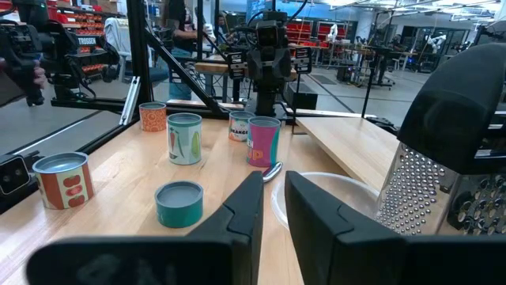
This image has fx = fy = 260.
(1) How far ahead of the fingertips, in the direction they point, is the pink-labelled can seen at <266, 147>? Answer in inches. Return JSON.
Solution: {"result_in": 14.0}
